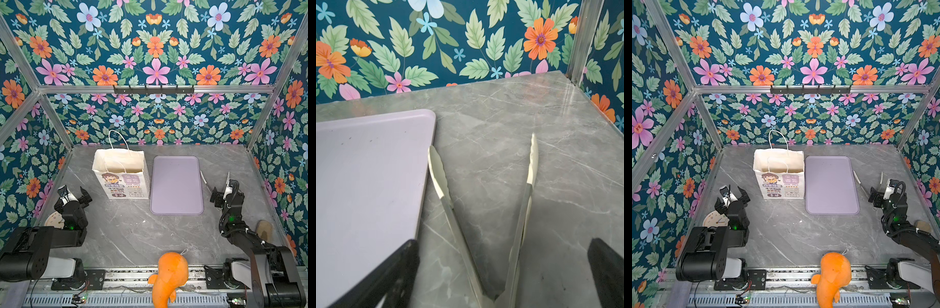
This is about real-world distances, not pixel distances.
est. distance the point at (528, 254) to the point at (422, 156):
208 millimetres.
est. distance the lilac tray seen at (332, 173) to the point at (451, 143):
183 millimetres.
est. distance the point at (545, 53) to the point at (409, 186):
431 millimetres.
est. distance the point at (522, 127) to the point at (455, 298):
248 millimetres.
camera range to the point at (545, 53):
419 millimetres.
